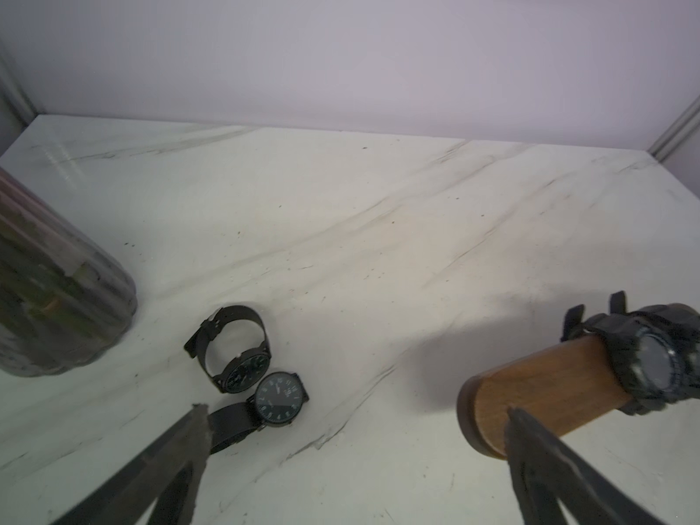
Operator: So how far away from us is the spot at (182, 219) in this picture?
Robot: I'd say 361 millimetres.
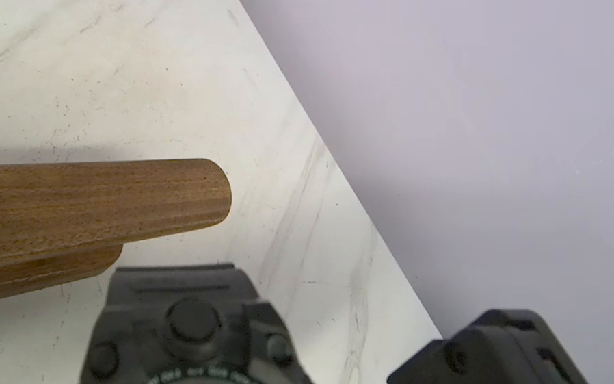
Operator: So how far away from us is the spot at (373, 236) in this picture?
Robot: I'd say 713 millimetres.
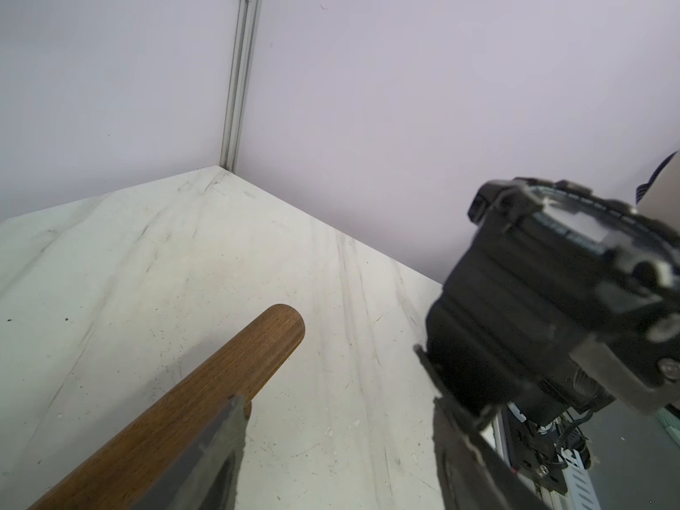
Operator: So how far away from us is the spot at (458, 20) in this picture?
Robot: I'd say 527 millimetres.
